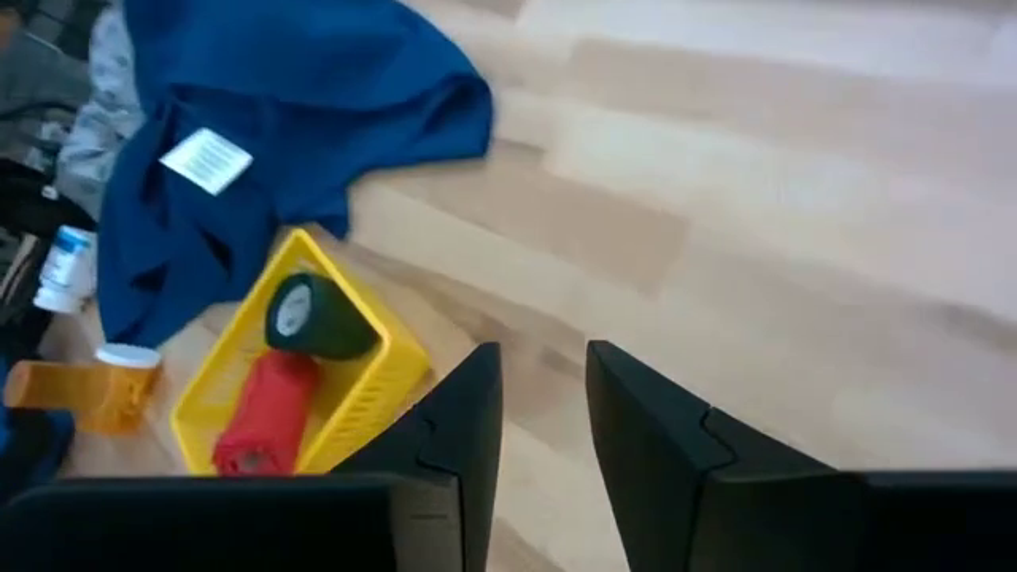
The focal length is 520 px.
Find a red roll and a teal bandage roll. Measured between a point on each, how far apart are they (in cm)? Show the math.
Red roll: pixel (259, 442), depth ≈ 25.0 cm
Teal bandage roll: pixel (315, 324), depth ≈ 28.9 cm
Offset in the image plane ≈ 5.6 cm
Depth offset = 28.9 − 25.0 = 3.9 cm
Distance = √(offset in the image plane² + depth offset²) = √(5.6² + 3.9²) = 6.8 cm
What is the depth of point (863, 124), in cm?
22.5
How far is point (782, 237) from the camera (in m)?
0.230
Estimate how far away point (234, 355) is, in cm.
33.1
